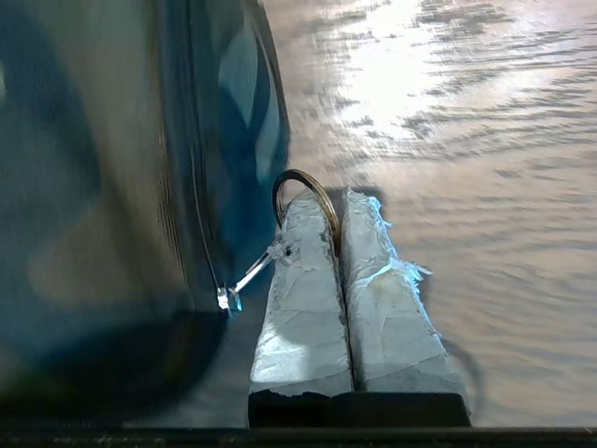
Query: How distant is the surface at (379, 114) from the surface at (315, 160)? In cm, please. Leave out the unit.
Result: 4.9
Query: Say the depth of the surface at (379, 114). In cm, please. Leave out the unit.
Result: 25.5
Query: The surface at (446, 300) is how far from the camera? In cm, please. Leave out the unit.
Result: 27.0
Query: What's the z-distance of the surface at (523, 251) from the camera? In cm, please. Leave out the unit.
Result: 25.9
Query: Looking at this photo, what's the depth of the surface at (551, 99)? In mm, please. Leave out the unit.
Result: 241
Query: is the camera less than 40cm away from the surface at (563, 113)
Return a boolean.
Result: True
